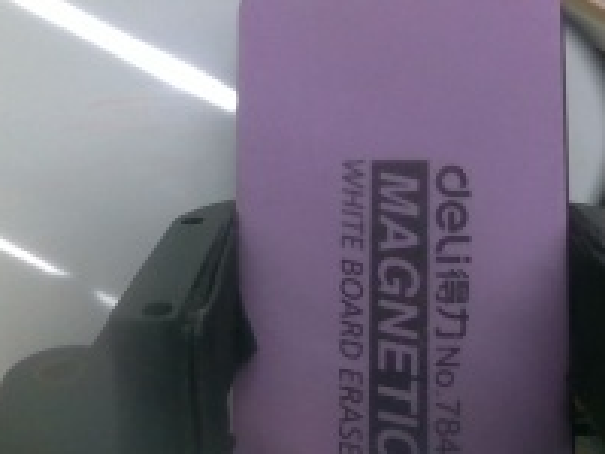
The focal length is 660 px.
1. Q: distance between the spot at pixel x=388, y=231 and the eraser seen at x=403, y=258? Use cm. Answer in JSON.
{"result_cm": 0.4}
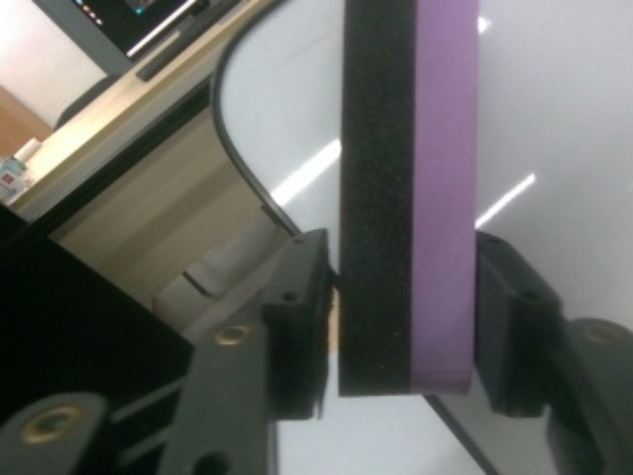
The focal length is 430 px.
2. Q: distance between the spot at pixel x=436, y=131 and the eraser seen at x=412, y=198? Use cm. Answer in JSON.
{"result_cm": 1.4}
